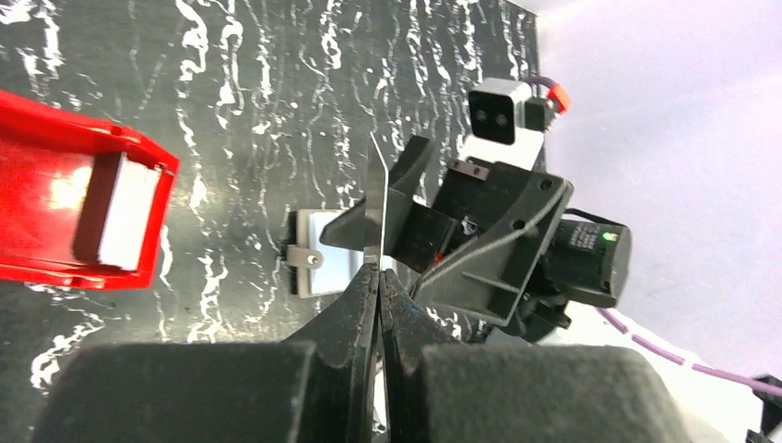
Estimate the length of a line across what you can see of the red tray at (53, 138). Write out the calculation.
Actual size ≈ 12.0 cm
Edges: (70, 286), (90, 119)
Size in the image = √((90 − 70)² + (286 − 119)²) = 168 px
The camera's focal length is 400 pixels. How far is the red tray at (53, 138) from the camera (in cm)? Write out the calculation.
Distance from the camera = focal length × actual size ÷ size in the image = 400 × 12.0 ÷ 168 = 28.6 cm
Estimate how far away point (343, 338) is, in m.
0.080
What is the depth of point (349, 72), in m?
0.530
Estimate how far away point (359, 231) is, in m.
0.282
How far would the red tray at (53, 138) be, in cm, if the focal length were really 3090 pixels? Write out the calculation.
Distance from the camera = focal length × actual size ÷ size in the image = 3090 × 12.0 ÷ 168 = 220.7 cm
